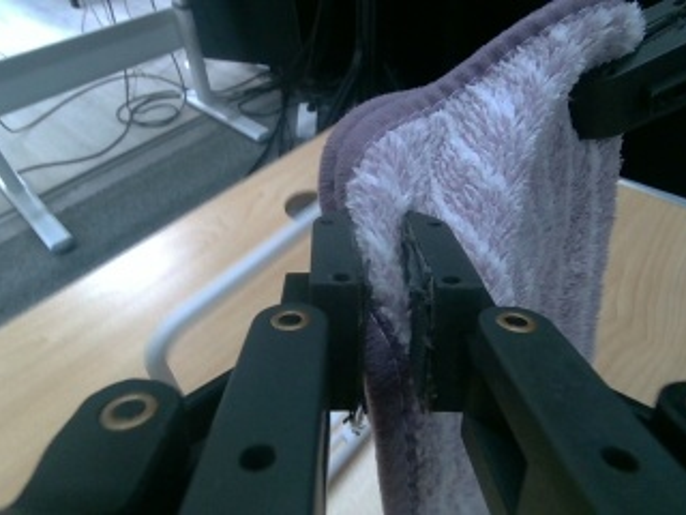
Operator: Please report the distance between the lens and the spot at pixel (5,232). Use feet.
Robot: 4.5
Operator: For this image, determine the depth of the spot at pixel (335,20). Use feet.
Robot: 5.1
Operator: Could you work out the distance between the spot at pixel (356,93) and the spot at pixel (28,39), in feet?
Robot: 5.8
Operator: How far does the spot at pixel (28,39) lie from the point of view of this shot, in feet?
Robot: 7.2
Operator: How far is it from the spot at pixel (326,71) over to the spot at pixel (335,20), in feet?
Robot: 0.7
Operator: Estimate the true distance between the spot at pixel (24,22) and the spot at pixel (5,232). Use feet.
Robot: 5.4
